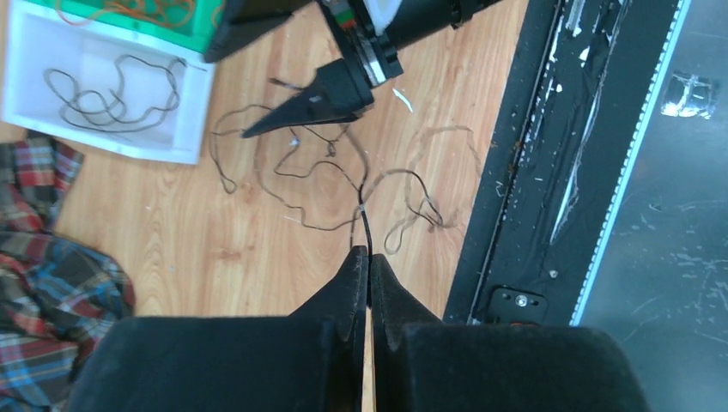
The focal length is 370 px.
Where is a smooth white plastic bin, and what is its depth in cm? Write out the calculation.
Location: (49, 45)
Opposite edges: (87, 144), (119, 28)
Apparent size = sqrt((119 - 87)**2 + (144 - 28)**2) = 120 px
Physical size ~ 12.0 cm
Depth = focal length * physical size / apparent size = 370 * 12.0 / 120 = 37.0 cm
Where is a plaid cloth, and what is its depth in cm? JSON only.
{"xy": [67, 293], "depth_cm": 45.8}
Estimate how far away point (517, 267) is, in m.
0.457
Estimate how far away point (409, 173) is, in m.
0.445
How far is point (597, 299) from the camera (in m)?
0.459
